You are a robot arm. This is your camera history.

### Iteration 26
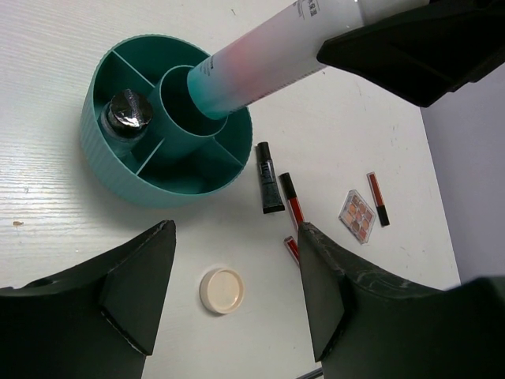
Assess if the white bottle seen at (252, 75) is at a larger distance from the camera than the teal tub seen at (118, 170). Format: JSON {"value": false}

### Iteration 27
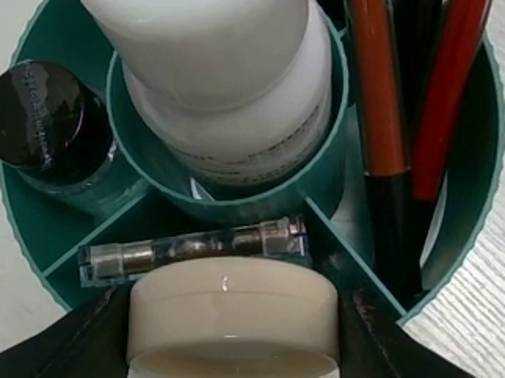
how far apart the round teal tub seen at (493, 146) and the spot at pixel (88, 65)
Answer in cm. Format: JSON {"value_cm": 13.6}
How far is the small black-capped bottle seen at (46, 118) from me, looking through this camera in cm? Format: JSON {"value_cm": 16.7}
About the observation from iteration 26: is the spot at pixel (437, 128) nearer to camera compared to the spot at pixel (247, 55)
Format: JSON {"value": false}
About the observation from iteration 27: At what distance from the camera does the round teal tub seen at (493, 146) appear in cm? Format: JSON {"value_cm": 17.2}
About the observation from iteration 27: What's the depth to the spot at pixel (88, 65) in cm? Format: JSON {"value_cm": 21.7}
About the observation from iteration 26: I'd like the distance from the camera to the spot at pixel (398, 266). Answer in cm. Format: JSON {"value_cm": 58.7}
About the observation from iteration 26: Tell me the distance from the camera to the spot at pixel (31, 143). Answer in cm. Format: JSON {"value_cm": 27.9}
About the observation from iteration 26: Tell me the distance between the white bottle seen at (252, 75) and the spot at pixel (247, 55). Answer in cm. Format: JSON {"value_cm": 1.3}
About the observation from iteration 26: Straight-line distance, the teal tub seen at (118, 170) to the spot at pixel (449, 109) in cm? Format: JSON {"value_cm": 86.5}
